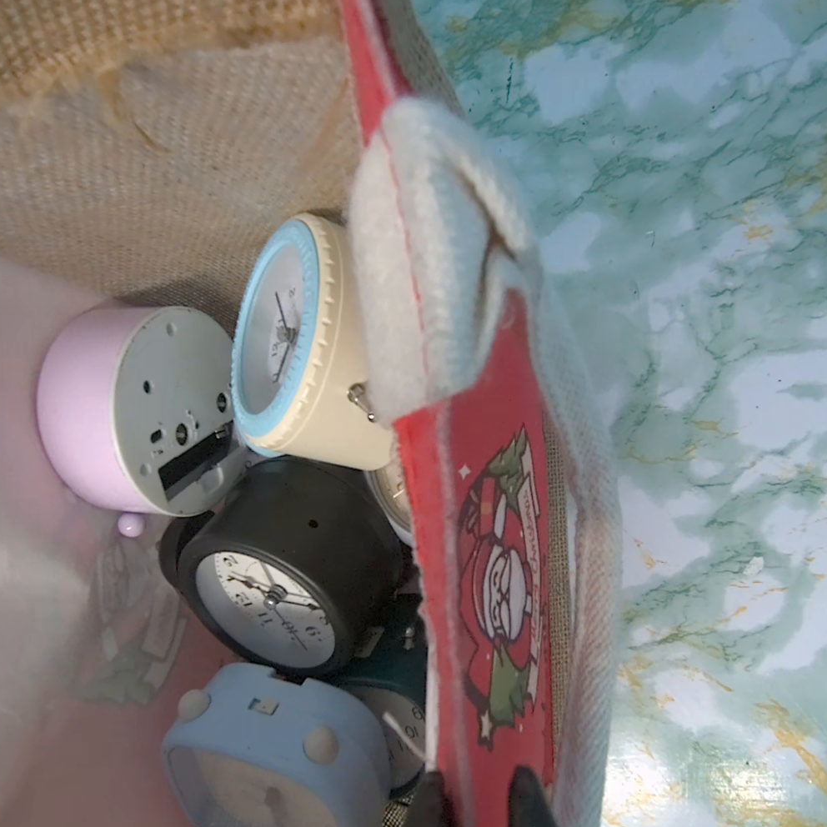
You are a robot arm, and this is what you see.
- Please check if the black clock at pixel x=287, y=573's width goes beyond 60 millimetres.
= yep
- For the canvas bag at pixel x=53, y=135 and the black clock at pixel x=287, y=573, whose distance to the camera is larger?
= black clock
